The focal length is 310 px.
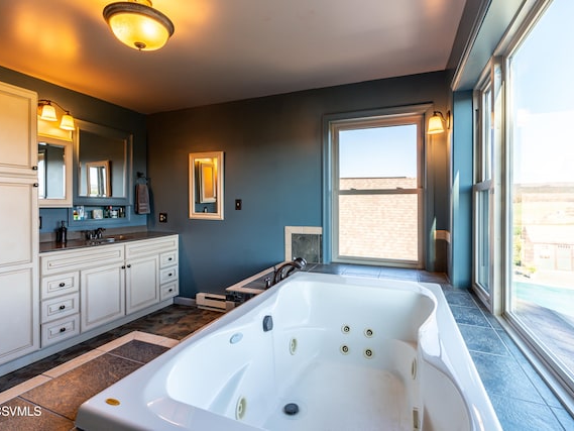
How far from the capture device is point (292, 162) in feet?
10.1

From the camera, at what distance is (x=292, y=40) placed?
2120 millimetres

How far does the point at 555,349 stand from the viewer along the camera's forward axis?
1.11m

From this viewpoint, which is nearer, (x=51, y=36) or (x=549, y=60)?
(x=549, y=60)

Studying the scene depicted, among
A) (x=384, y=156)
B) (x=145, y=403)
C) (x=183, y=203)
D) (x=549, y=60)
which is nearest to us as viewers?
(x=145, y=403)

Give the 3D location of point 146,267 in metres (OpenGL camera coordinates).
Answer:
(-1.48, -0.55, -3.18)

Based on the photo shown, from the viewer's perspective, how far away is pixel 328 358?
6.28ft

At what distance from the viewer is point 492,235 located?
167 cm

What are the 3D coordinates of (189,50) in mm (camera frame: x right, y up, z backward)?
(-719, 1202, -2214)

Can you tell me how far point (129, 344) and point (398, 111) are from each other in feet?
8.64

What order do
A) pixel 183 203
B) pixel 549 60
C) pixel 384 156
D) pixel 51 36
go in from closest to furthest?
1. pixel 549 60
2. pixel 51 36
3. pixel 384 156
4. pixel 183 203

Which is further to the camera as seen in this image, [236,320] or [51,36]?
[51,36]

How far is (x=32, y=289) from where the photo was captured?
218 cm

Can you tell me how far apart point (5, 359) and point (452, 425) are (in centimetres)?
270

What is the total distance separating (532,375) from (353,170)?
2142 millimetres

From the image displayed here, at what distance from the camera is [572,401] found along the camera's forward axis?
3.03 feet

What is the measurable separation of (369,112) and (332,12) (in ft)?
3.68

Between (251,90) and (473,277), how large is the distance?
8.11 ft

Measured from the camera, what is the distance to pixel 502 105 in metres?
1.60

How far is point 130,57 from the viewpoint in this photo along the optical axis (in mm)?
2283

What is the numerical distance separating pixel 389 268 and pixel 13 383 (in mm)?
2931

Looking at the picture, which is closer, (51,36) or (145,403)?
(145,403)

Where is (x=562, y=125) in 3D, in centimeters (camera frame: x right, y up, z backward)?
(90, 29, -104)
